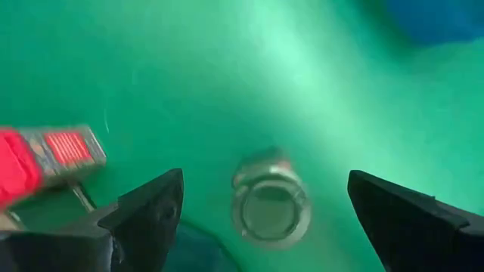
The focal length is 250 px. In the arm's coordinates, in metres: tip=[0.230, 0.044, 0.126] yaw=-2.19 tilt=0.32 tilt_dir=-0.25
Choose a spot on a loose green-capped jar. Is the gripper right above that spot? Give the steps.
Loose green-capped jar: pixel (270, 205)
Where the gripper would land: (271, 169)
Error right in the picture ≈ 0.000 m
Error up in the picture ≈ -0.019 m
Picture right, in the arm's axes = (cos(yaw), sin(yaw)) = (cos(-2.19), sin(-2.19)) = (-0.580, -0.814)
Picture up, in the arm's axes = (-sin(yaw), cos(yaw)) = (0.814, -0.580)
Move = error right * picture right + error up * picture up = 0.000 * (-0.580, -0.814) + (-0.019) * (0.814, -0.580) = (-0.015, 0.011) m
New position = tip + move = (0.230, 0.044) + (-0.015, 0.011) = (0.215, 0.055) m
Length of the move = sqrt((-0.015)^2 + 0.011^2) = 0.019 m
Lined up (within 0.02 m)? 0.019 < 0.02, so yes
